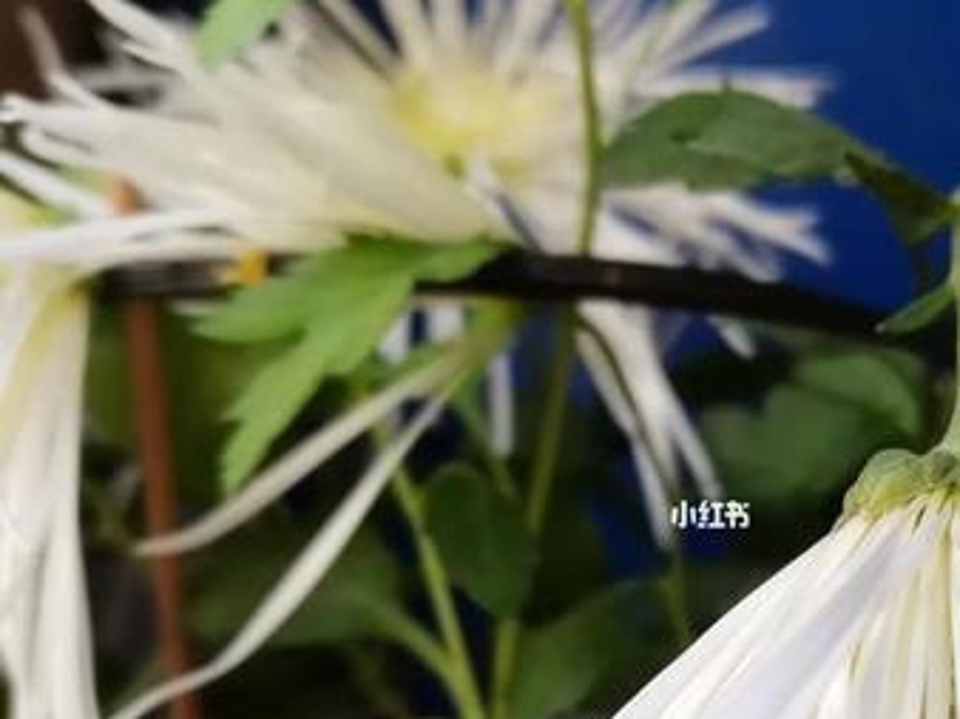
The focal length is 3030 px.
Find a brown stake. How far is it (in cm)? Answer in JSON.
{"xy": [183, 706], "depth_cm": 47.6}
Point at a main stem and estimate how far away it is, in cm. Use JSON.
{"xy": [586, 80], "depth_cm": 47.8}
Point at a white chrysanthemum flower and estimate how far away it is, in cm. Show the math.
Location: (441, 137)
Opposite edges: (9, 103), (810, 217)
Span in pixels = √((810 − 9)² + (217 − 103)²) = 809 px
Real span ≈ 14.7 cm
Distance from the camera = focal length × real span / span in pixels = 3030 × 14.7 / 809 = 55.1 cm
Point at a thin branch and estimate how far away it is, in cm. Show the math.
Location: (572, 291)
Opposite edges: (112, 274), (879, 314)
Span in pixels = √((879 − 112)² + (314 − 274)²) = 768 px
Real span ≈ 11.7 cm
Distance from the camera = focal length × real span / span in pixels = 3030 × 11.7 / 768 = 46.2 cm
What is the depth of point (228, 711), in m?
0.539
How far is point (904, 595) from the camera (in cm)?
36.8
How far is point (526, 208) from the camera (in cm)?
55.4
